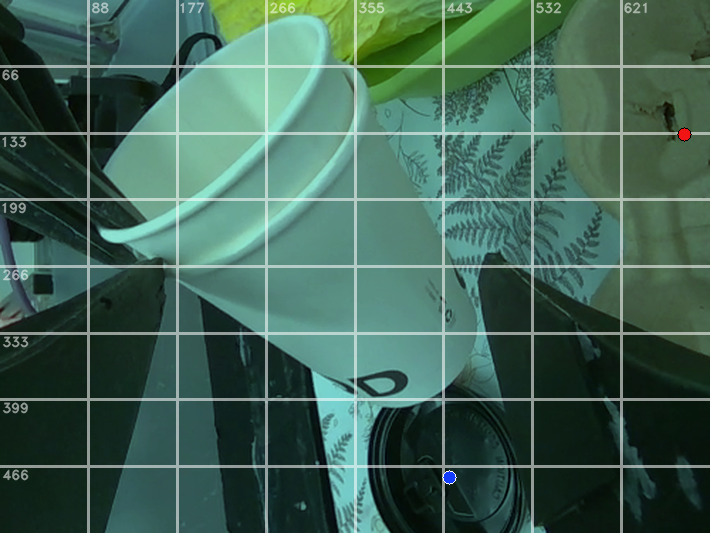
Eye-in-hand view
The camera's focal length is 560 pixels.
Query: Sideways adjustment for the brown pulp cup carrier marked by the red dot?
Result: 14.7 centimeters to the right
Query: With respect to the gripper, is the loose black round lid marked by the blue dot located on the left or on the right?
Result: right
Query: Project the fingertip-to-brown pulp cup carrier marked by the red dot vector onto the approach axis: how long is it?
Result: 8.5 centimeters
